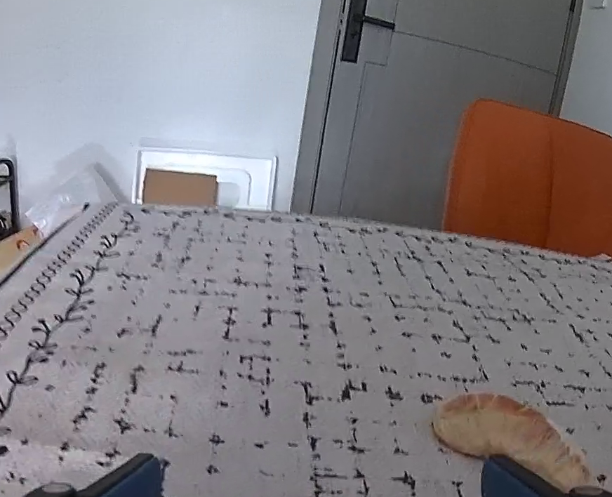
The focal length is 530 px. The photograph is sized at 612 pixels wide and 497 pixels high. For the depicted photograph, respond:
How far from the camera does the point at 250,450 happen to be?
22.1 centimetres

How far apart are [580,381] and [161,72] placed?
62.56 inches

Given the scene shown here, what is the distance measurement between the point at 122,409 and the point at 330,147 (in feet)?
5.077

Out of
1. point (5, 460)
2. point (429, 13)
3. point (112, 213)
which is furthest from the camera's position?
point (429, 13)

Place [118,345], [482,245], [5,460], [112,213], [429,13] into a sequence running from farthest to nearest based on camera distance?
[429,13] > [482,245] > [112,213] > [118,345] > [5,460]

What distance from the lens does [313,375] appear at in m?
0.274

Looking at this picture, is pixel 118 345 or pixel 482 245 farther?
pixel 482 245

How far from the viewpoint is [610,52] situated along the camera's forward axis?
4.566 feet

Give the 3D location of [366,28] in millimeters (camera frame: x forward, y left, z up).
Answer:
(1573, -183, 714)

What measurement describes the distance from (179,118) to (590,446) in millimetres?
1613

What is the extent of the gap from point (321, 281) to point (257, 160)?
1355 millimetres

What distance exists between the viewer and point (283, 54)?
5.255 ft

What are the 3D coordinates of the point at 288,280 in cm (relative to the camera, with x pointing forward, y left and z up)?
(39.3, 1.3, -2.4)

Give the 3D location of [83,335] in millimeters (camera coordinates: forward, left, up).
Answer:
(286, 131, -48)

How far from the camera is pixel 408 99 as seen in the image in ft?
5.466

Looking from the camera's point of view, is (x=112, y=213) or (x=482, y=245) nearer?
(x=112, y=213)

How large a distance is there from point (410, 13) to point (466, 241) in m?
1.279

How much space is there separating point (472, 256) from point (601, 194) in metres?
0.500

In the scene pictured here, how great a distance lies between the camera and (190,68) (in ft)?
5.244

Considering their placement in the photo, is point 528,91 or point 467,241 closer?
point 467,241

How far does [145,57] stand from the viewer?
1.573m

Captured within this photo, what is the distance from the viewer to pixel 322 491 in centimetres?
20.4

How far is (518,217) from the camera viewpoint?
799mm
